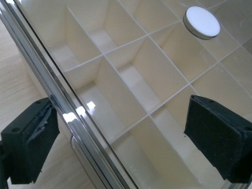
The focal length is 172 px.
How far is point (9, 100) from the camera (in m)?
0.159
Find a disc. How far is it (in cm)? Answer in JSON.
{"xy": [201, 22], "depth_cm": 15.2}
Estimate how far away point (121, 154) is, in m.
0.165
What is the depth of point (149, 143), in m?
0.153
